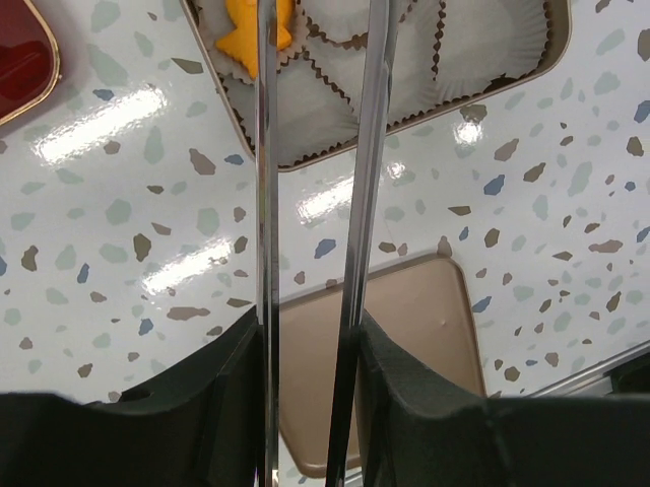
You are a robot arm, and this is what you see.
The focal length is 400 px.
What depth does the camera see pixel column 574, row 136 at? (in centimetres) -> 29.0 cm.
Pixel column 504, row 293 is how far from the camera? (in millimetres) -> 334 mm.
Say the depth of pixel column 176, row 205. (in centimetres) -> 26.8 cm.
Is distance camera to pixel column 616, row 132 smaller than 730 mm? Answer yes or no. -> Yes.
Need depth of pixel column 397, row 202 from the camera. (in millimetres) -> 290 mm.
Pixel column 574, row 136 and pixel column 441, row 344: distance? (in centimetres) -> 19.3 cm.
